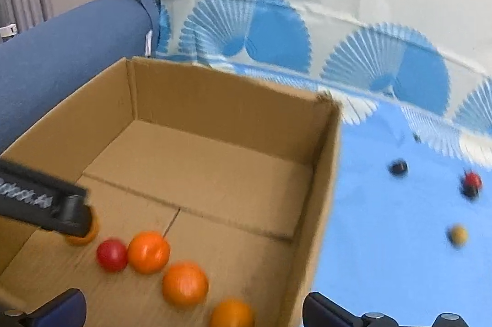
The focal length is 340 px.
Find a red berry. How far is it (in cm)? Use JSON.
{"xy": [112, 251], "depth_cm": 30.8}
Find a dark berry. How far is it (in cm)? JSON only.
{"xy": [397, 169], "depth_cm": 44.2}
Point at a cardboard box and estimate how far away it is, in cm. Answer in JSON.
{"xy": [222, 162], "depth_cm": 42.9}
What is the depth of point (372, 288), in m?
0.333
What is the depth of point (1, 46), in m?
0.434
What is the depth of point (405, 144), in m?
0.498
